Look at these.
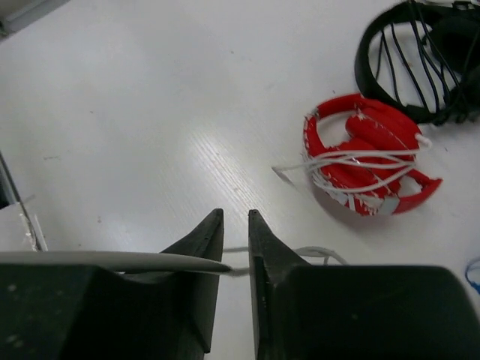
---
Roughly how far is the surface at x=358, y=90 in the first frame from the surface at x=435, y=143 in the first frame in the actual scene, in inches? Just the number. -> 4.7
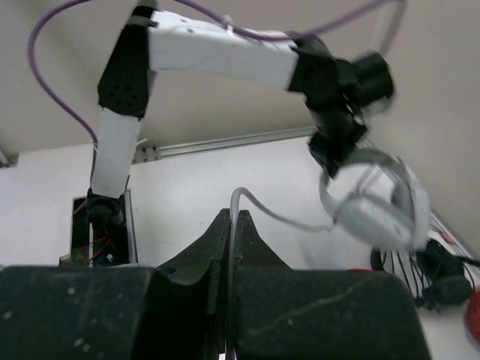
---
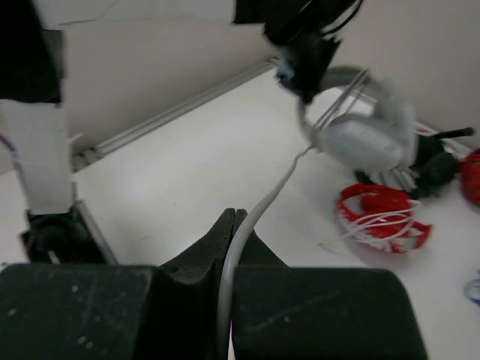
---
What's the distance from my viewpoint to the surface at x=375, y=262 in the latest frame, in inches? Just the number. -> 19.8
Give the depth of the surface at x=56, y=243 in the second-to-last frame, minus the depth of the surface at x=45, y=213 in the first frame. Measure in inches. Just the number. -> 8.3
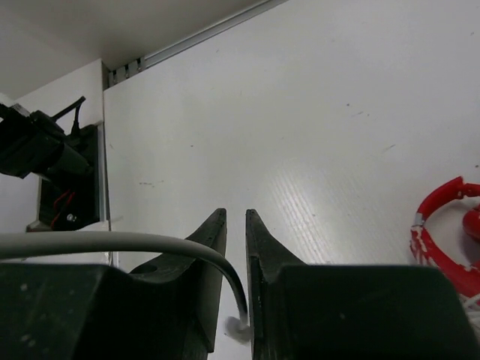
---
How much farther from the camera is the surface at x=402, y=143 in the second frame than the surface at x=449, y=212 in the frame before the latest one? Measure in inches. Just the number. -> 11.4
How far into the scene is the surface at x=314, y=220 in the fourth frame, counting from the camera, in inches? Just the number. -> 13.2
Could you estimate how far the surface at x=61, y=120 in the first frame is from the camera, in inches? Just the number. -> 17.4
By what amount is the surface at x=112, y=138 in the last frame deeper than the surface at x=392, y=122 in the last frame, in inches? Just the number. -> 5.3
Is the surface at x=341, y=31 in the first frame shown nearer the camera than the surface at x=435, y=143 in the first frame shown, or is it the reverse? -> surface at x=435, y=143 in the first frame shown
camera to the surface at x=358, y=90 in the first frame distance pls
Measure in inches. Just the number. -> 15.7
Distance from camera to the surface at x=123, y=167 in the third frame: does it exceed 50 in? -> Nope
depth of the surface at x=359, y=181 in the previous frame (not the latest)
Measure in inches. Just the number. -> 23.8
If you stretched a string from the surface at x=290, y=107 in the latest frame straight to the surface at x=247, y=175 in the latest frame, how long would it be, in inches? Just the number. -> 4.8
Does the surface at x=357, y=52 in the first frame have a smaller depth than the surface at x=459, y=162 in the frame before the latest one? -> Yep
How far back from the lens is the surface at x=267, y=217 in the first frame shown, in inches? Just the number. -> 14.3
